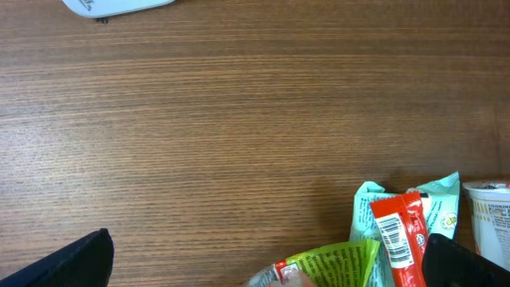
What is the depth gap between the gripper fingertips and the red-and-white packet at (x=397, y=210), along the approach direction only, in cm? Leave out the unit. 9.6
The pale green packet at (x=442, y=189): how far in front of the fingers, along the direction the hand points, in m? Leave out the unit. 0.113
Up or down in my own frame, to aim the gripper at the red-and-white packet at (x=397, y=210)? down
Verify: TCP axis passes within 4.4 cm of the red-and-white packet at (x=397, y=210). no
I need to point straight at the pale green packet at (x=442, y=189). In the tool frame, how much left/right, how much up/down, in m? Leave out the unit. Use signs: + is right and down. +0.120, +0.059
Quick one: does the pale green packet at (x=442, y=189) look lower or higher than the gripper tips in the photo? higher
